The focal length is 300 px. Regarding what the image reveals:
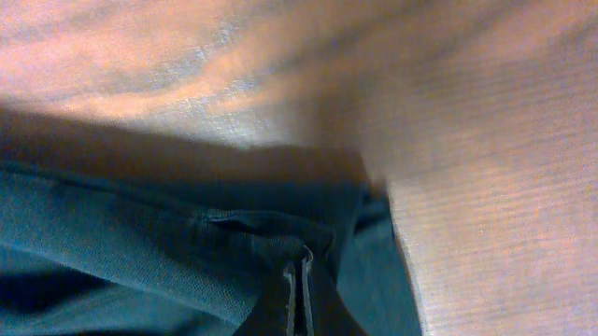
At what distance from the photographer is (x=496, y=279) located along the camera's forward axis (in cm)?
14.0

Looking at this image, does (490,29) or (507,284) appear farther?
(507,284)

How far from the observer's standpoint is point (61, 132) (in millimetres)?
145

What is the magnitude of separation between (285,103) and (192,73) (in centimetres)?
4.3

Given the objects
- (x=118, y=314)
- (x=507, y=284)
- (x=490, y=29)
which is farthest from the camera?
(x=118, y=314)

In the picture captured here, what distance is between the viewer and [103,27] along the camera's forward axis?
0.433 ft

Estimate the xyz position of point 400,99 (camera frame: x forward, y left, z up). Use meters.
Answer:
(0.127, -0.044, 0.028)

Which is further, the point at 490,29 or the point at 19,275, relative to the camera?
the point at 19,275

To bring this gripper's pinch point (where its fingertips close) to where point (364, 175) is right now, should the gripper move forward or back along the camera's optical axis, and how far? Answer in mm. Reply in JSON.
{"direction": "forward", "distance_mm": 41}

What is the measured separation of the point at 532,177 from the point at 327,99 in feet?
0.31

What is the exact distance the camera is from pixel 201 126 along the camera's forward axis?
0.451 feet

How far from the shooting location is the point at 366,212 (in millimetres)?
138

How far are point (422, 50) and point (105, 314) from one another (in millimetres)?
204

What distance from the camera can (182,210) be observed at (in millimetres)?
145

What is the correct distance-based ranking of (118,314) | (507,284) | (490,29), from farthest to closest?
1. (118,314)
2. (507,284)
3. (490,29)

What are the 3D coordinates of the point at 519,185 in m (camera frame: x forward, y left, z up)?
(0.130, -0.097, -0.008)

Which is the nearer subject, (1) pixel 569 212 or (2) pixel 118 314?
(1) pixel 569 212

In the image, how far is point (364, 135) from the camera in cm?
13.2

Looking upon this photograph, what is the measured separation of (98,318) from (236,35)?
165 millimetres

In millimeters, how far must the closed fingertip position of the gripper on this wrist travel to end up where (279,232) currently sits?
49

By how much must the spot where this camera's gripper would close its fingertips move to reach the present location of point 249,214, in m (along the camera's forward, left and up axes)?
(0.048, 0.022, 0.012)

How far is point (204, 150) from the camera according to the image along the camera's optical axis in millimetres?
140

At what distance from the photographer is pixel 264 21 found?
125mm

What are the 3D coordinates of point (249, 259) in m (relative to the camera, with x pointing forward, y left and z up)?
(0.145, 0.022, -0.044)

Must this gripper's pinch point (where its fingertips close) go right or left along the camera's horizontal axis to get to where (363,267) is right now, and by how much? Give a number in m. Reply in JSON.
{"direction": "right", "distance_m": 0.032}

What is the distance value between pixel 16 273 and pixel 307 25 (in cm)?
19.8
